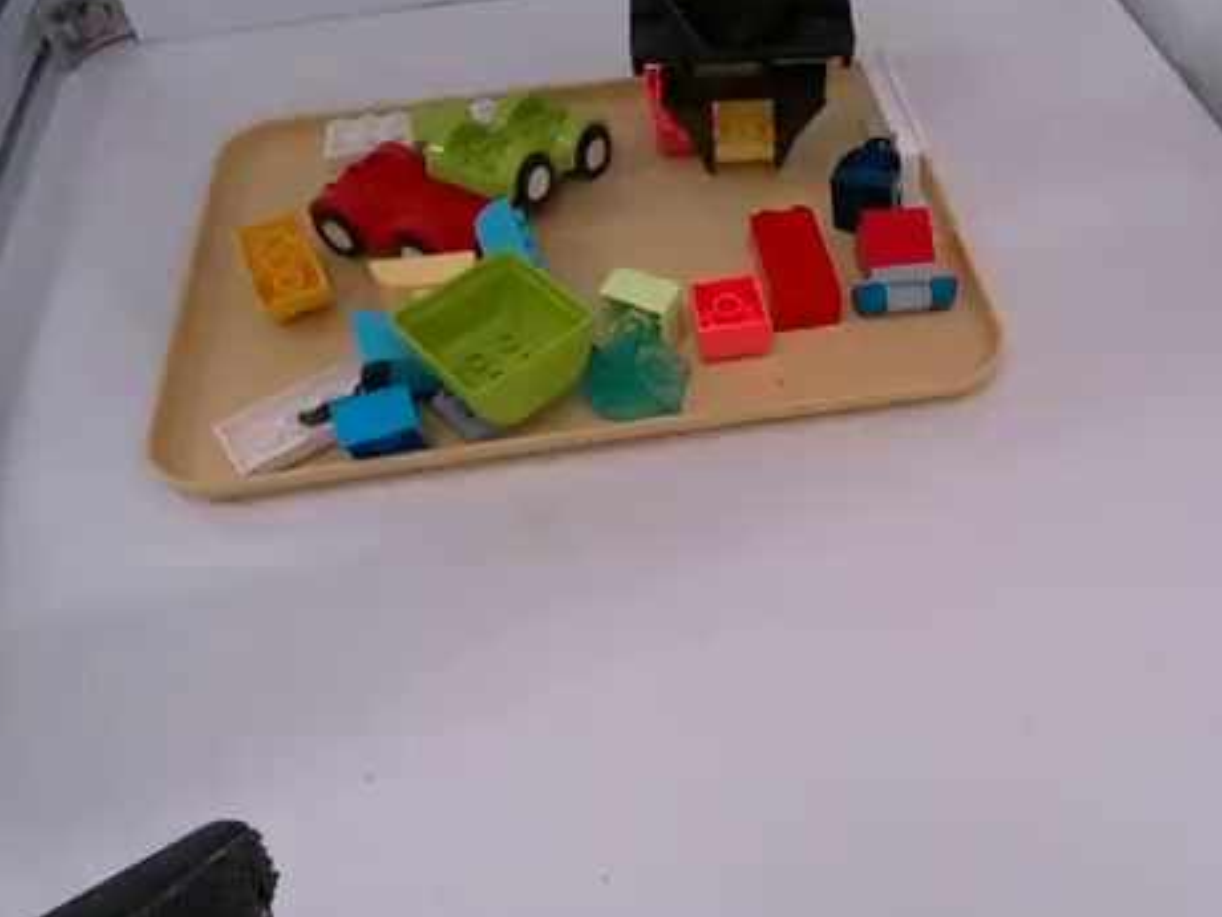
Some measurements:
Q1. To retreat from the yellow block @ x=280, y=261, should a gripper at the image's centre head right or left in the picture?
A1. Right.

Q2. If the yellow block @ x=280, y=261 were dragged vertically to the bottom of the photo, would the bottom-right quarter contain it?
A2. No.

